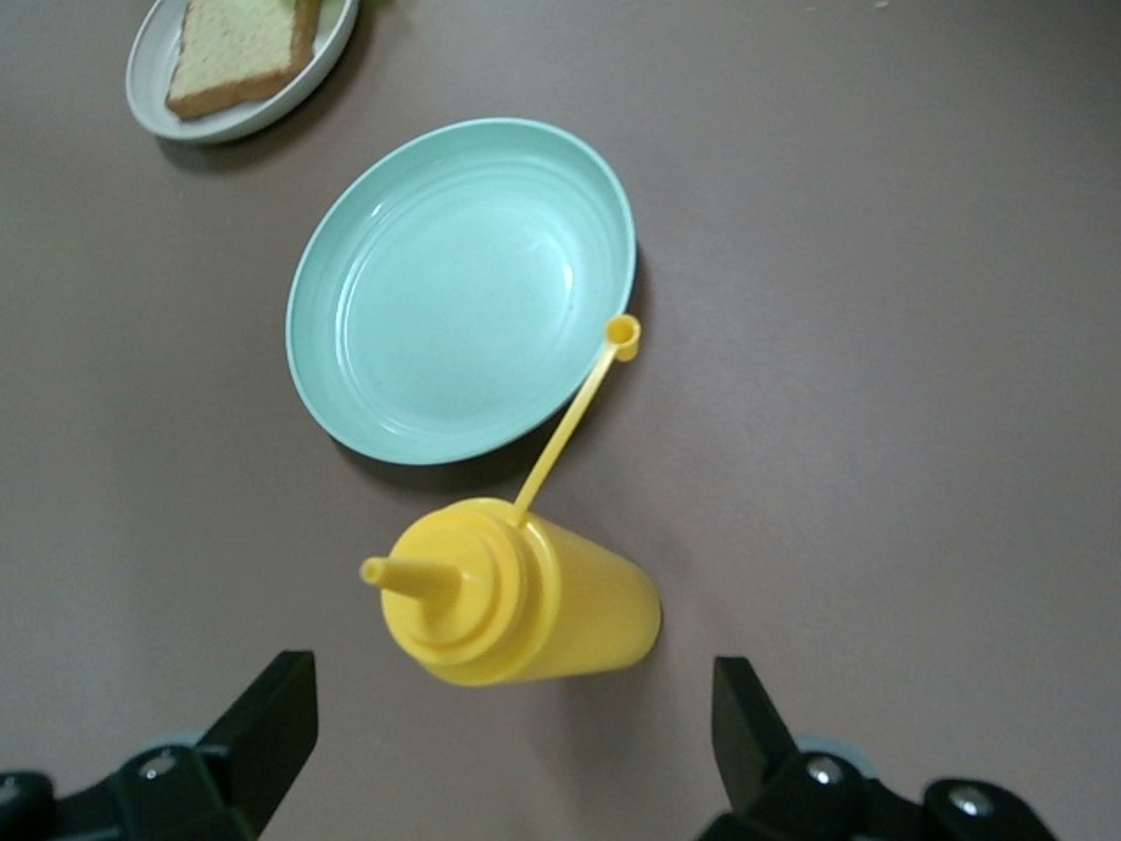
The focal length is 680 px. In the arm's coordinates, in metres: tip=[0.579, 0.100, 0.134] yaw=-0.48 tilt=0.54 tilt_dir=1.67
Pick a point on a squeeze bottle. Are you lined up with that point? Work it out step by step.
Squeeze bottle: pixel (496, 596)
Where the gripper would land: (528, 669)
Offset right in the image ≈ 0.000 m
Offset up in the image ≈ 0.017 m
Image right, in the arm's axes = (cos(yaw), sin(yaw)) = (cos(-0.48), sin(-0.48)) = (0.887, -0.462)
Image up, in the arm's axes = (-sin(yaw), cos(yaw)) = (0.462, 0.887)
Move = offset right × image right + offset up × image up = 0.000 × (0.887, -0.462) + 0.017 × (0.462, 0.887) = (0.008, 0.015) m
Goal = tip + move = (0.579, 0.100) + (0.008, 0.015) = (0.587, 0.115) m
Distance to move = √(0.008² + 0.015²) = 0.017 m
Lined up (within 0.02 m)? 0.017 < 0.02, so yes
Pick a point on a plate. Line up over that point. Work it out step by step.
Plate: pixel (461, 281)
Where the gripper would land: (528, 669)
Offset right in the image ≈ -0.088 m
Offset up in the image ≈ 0.200 m
Image right, in the arm's axes = (cos(yaw), sin(yaw)) = (cos(-0.48), sin(-0.48)) = (0.887, -0.462)
Image up, in the arm's axes = (-sin(yaw), cos(yaw)) = (0.462, 0.887)
Move = offset right × image right + offset up × image up = -0.088 × (0.887, -0.462) + 0.200 × (0.462, 0.887) = (0.014, 0.218) m
Goal = tip + move = (0.579, 0.100) + (0.014, 0.218) = (0.593, 0.318) m
Distance to move = √(0.014² + 0.218²) = 0.218 m
Lined up already (within 0.02 m)? 0.218 ≥ 0.02, so no
